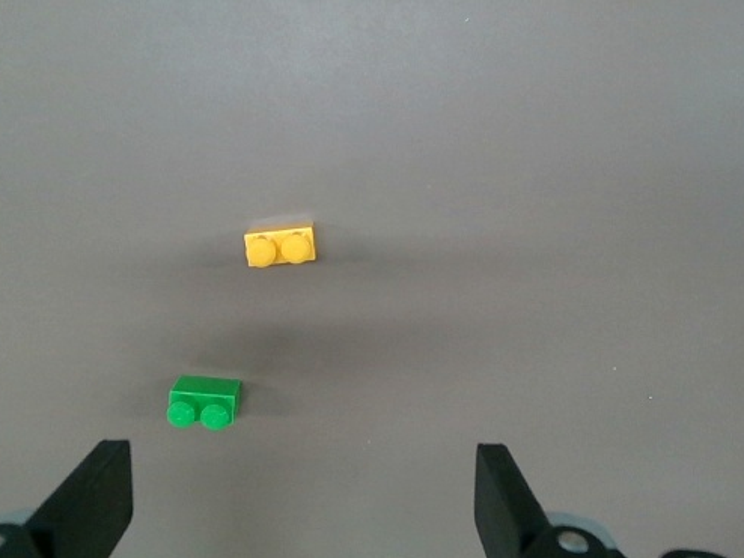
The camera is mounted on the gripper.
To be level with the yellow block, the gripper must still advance 37 cm.
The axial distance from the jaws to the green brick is 38 cm.
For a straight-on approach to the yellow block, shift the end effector 6 cm to the left and 2 cm up.
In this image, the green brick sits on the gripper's left.
